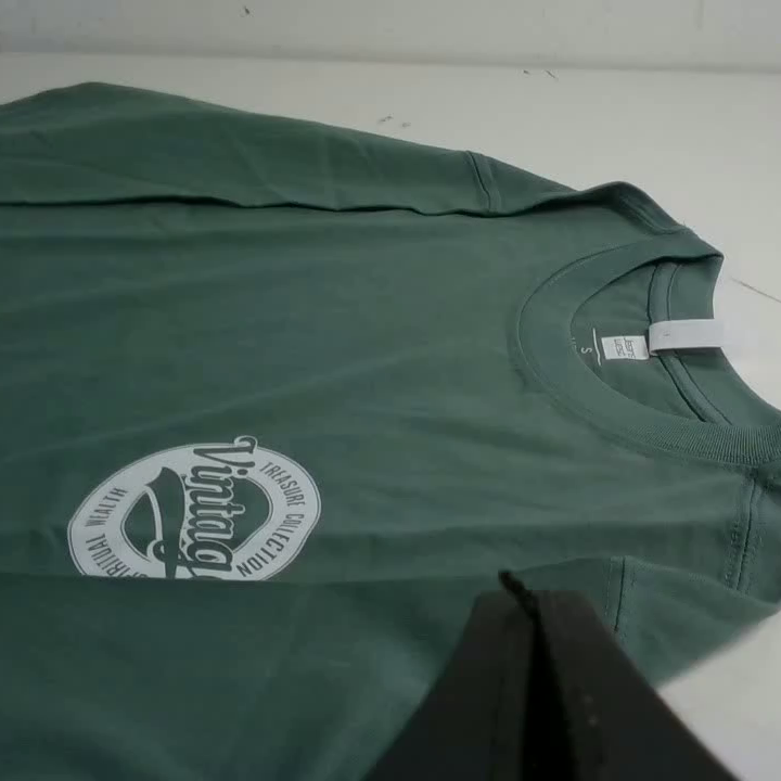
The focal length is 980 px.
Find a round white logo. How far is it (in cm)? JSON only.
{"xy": [193, 510], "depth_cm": 33.2}
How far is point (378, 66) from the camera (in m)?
0.749
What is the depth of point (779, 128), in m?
0.665
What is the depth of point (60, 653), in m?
0.284
